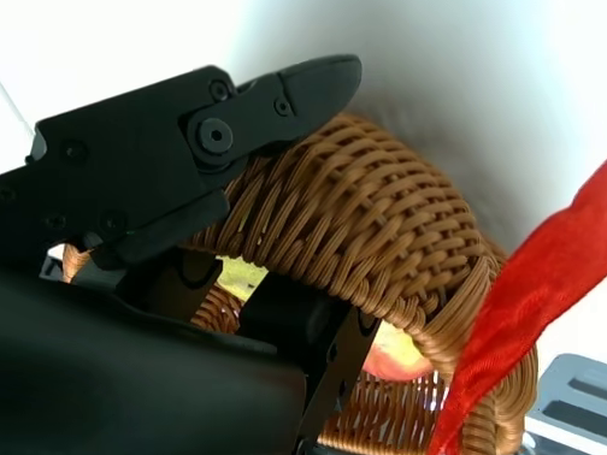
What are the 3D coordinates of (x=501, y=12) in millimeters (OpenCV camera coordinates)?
(67, -73, 161)

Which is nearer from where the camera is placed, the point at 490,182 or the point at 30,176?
the point at 30,176

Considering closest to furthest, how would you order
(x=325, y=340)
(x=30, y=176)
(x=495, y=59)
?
(x=30, y=176) → (x=325, y=340) → (x=495, y=59)

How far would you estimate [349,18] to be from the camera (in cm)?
18.4

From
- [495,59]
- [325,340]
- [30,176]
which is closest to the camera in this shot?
[30,176]

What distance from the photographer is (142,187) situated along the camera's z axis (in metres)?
0.07

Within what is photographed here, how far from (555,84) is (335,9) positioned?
0.09 metres

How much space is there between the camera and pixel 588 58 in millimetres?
159

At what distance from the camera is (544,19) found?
157 mm

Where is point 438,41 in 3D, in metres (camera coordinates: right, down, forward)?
(0.050, -0.069, 0.176)

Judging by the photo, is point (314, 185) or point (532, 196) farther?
point (532, 196)

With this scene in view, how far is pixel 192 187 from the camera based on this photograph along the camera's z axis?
7.9cm

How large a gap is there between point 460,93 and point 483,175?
0.04 m

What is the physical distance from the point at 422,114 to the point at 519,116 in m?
0.04

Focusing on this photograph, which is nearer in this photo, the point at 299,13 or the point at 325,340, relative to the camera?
the point at 325,340

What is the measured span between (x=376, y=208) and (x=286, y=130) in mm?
37

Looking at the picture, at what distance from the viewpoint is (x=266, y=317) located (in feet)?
0.36

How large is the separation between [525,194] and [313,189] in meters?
0.13

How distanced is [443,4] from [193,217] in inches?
5.22

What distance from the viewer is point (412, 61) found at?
0.610 feet

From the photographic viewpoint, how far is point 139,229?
0.07 meters

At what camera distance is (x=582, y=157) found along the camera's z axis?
0.605ft

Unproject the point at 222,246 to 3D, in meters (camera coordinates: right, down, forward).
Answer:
(-0.019, 0.004, 0.112)
